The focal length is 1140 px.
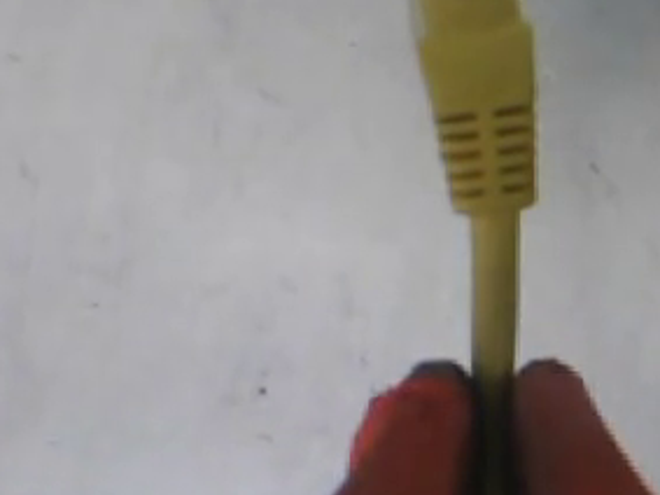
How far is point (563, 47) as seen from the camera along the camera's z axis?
16.0cm

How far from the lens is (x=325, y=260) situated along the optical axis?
0.171 metres

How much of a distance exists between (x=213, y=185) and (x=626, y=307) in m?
0.063

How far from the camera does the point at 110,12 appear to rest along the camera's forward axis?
0.554ft

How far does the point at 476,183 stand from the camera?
108mm

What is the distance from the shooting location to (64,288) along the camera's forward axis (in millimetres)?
179

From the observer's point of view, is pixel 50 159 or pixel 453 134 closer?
pixel 453 134

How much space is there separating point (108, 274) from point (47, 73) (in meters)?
0.031

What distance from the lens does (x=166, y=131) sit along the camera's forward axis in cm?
17.1

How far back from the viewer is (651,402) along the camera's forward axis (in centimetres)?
16.9

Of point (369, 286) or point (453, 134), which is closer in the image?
point (453, 134)

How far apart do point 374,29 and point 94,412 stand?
71mm

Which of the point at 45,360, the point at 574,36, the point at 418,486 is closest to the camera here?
the point at 418,486

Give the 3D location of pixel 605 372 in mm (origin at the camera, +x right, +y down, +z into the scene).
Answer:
(41, 19, 169)

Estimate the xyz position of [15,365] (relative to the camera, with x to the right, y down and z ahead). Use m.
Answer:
(-0.046, 0.017, 0.182)

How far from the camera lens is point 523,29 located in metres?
0.103

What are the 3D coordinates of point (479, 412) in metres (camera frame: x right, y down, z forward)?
(0.014, 0.015, 0.106)

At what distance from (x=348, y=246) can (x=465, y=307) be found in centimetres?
1.9

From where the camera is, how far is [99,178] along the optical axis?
174mm

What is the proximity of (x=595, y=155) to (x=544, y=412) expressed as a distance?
69 mm

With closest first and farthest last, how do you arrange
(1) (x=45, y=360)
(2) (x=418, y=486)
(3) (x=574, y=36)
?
(2) (x=418, y=486), (3) (x=574, y=36), (1) (x=45, y=360)

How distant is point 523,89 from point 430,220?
0.064m

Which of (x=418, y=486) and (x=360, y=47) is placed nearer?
(x=418, y=486)
